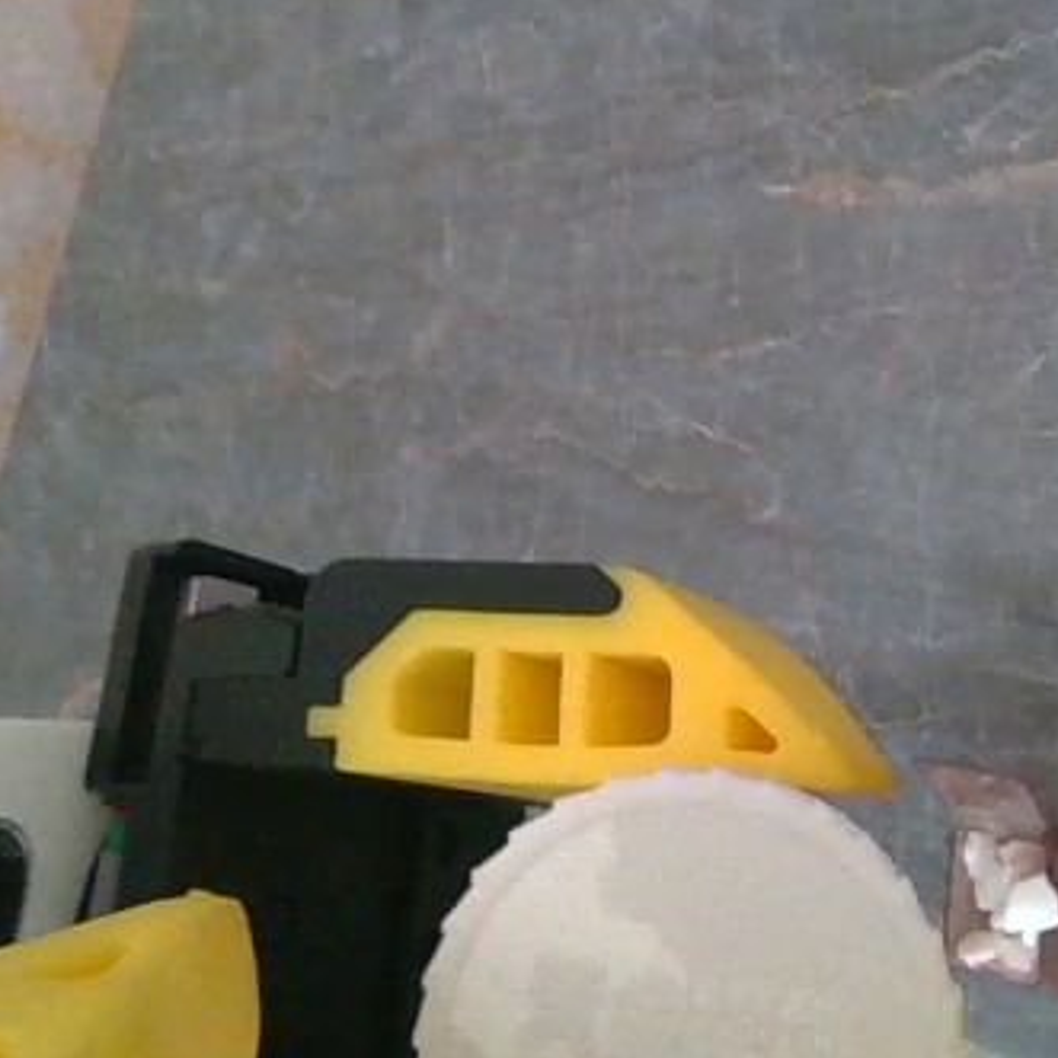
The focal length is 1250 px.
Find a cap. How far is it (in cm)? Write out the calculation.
Position in the image: (695, 1037)
Edge pixels: (417, 1018), (963, 1018)
Size in the image = 963 - 417 = 546 px
Actual size: about 4.1 cm
Depth = focal length * actual size / size in the image = 1250 * 4.1 / 546 = 9.4 cm
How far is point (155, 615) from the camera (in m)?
0.169
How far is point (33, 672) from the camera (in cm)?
58.2
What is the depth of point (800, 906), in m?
0.093
